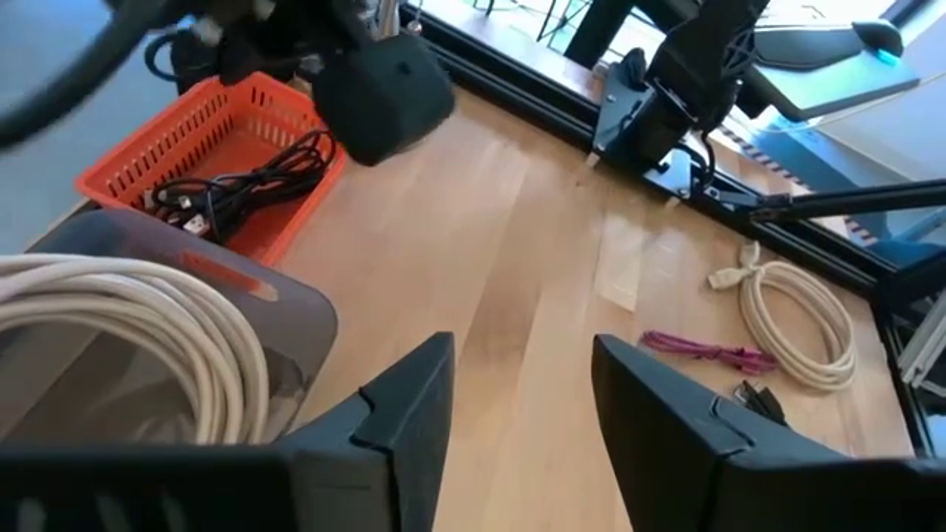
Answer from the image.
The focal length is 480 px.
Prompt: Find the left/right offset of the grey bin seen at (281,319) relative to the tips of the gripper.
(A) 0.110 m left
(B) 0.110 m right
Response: A

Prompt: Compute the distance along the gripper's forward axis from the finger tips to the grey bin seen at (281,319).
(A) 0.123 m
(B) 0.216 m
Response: A

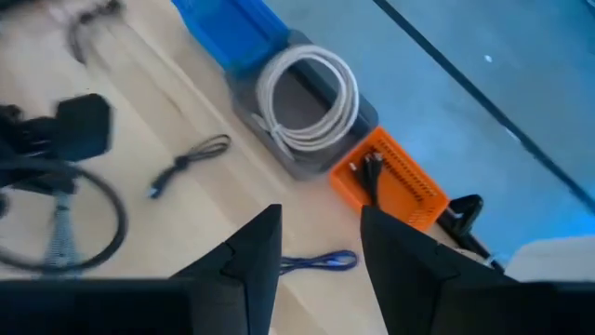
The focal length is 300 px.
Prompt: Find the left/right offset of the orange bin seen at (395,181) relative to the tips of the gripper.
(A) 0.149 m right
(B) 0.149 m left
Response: A

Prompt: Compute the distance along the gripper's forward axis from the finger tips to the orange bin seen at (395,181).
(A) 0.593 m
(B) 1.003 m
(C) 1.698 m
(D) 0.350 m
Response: D

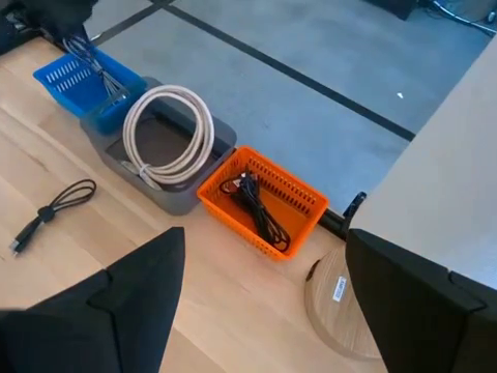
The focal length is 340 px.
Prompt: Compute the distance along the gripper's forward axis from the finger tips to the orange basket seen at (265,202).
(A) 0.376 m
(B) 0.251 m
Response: A

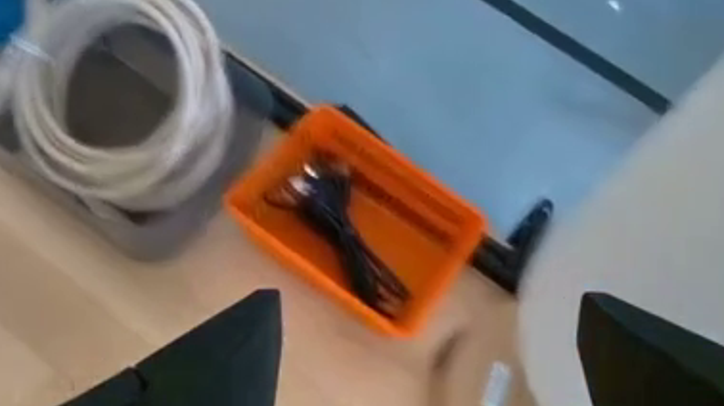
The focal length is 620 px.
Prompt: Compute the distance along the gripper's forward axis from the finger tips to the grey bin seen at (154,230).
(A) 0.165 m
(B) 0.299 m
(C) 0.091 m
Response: B

